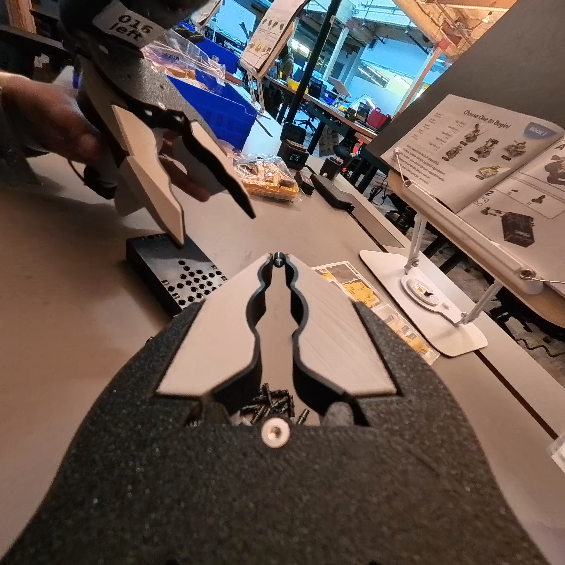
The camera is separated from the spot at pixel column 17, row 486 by 11.7 centimeters.
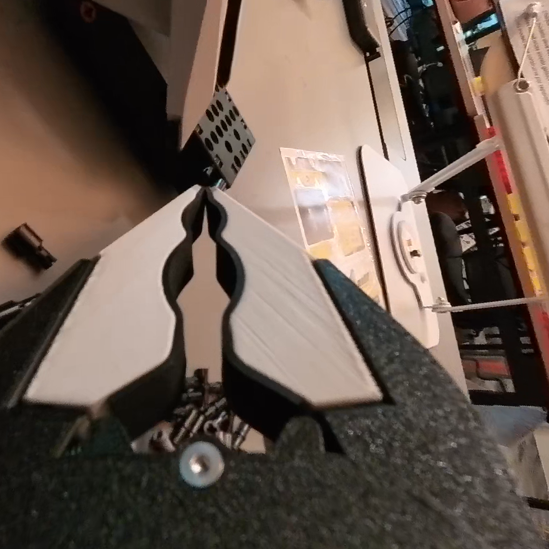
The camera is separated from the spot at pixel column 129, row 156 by 15.1 centimeters.
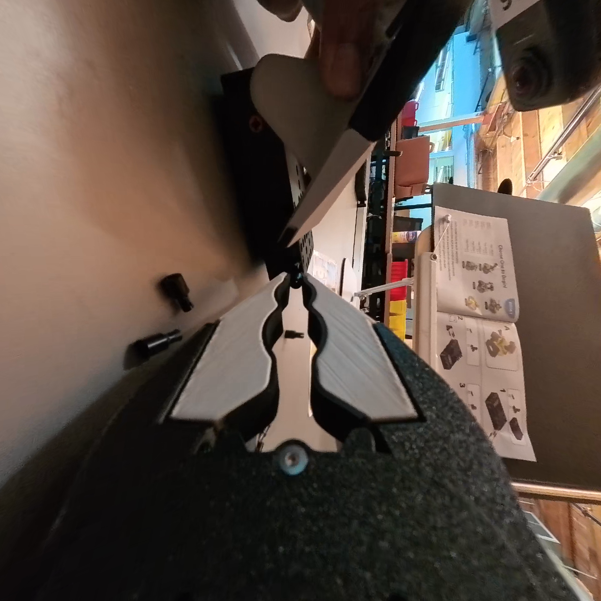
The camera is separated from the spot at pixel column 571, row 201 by 312.8 centimeters.
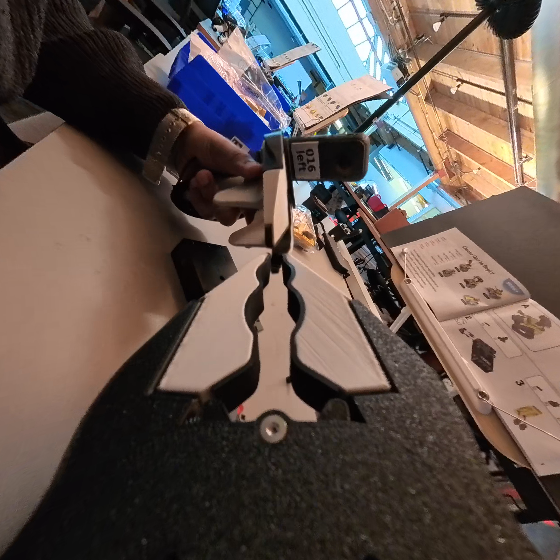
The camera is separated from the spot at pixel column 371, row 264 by 271.3 centimeters.
